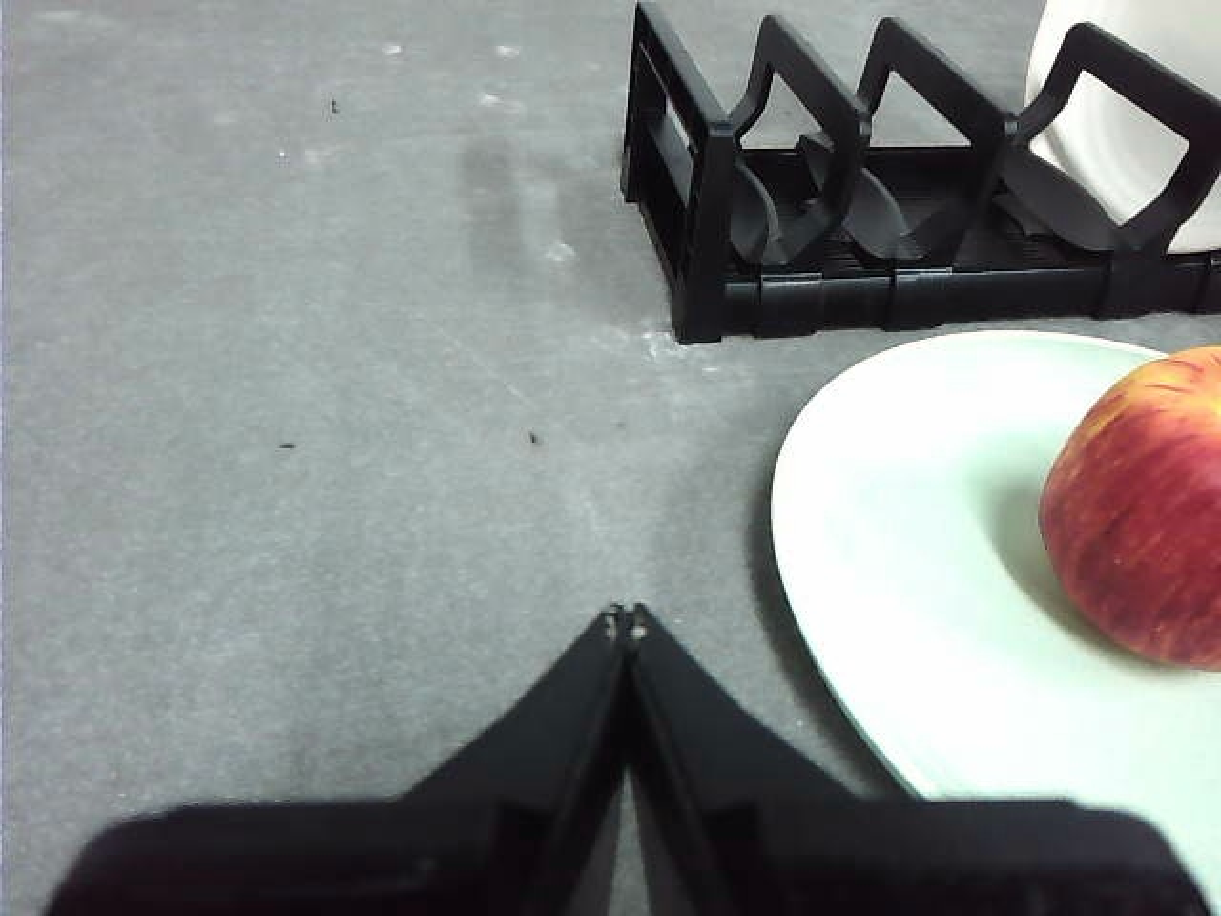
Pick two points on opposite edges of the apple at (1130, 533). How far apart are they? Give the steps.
Actual size ≈ 6.5 cm
Endpoints: (1130, 374), (1130, 647)
Size in pixels = 647 - 374 = 273 px
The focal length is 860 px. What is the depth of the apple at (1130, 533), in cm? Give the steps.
Distance = focal length · actual size / size in pixels = 860 · 6.5 / 273 = 20.5 cm
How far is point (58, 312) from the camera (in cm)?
29.6
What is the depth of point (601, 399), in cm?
28.6
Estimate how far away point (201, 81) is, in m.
0.435
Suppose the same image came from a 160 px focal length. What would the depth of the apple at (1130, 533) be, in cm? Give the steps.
Distance = focal length · actual size / size in pixels = 160 · 6.5 / 273 = 3.8 cm
